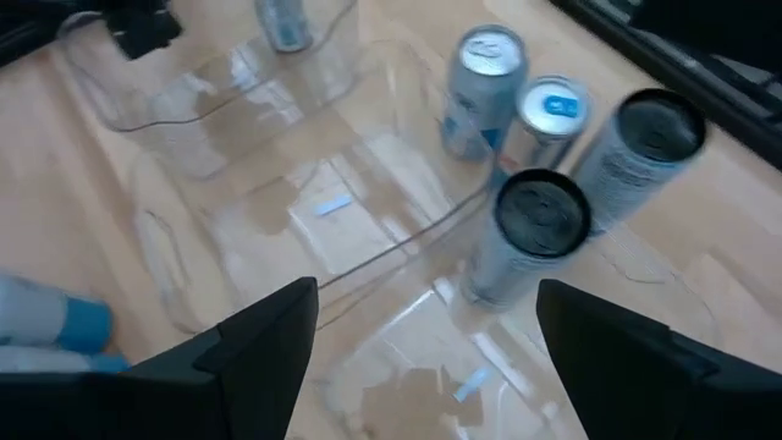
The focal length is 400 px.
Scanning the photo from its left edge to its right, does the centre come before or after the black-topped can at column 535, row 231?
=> Before.
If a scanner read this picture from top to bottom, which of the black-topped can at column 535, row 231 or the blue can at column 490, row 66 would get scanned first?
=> The blue can.
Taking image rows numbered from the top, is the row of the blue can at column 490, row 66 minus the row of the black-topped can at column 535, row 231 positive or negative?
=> Negative.
